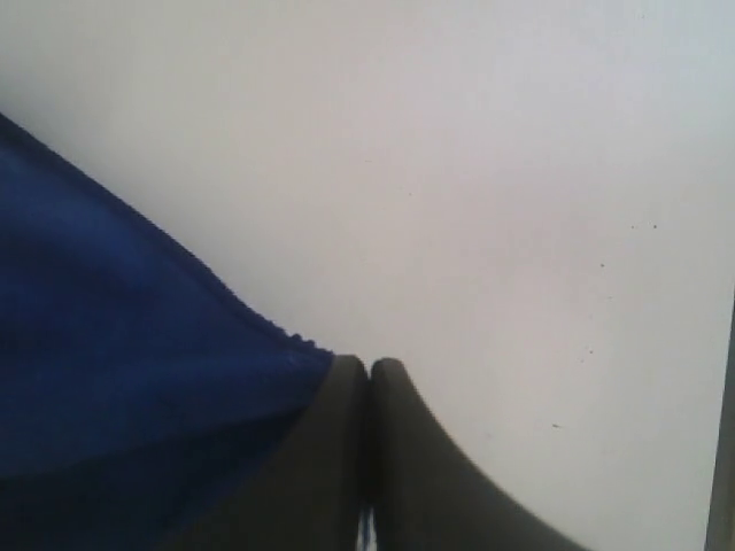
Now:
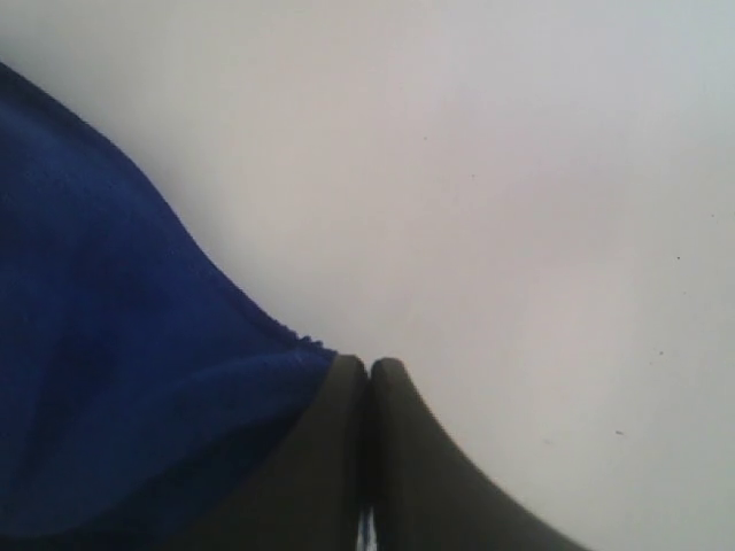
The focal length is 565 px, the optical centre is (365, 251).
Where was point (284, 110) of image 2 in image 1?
[239, 141]
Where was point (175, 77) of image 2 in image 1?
[140, 113]
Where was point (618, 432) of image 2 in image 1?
[555, 426]
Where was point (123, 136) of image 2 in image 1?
[94, 165]
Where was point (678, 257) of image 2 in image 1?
[603, 266]
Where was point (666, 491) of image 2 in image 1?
[604, 482]
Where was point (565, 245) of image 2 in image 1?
[499, 256]
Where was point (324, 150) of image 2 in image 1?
[276, 175]
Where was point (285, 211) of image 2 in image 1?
[241, 229]
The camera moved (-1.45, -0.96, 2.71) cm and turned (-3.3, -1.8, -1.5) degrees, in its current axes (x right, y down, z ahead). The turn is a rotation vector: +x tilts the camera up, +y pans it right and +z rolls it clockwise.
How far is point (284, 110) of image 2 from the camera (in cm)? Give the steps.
Match in image 1: (239, 141)
Lens distortion: small
Corrected for the turn = (239, 141) rotated by (3.3, 1.8, 1.5) degrees = (259, 105)
Parallax in x = 259 − 284 = -25 px
Pixels from centre = 259 − 365 = -106 px
Depth = (focal length × move right − pixels from centre × move ahead) / parallax = (565 × (-1.45) − (-106) × 2.71) / (-25) = (-819.25 − (-287.26)) / (-25) = -531.99 / (-25) = 21.3 cm
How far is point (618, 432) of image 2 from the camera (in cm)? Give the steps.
Match in image 1: (555, 426)
Lens distortion: small
Corrected for the turn = (555, 426) rotated by (3.3, 1.8, 1.5) degrees = (567, 398)
Parallax in x = 567 − 618 = -51 px
Pixels from centre = 567 − 365 = 202 px
Depth = (focal length × move right − pixels from centre × move ahead) / parallax = (565 × (-1.45) − 202 × 2.71) / (-51) = (-819.25 − 547.42) / (-51) = -1366.67 / (-51) = 26.8 cm
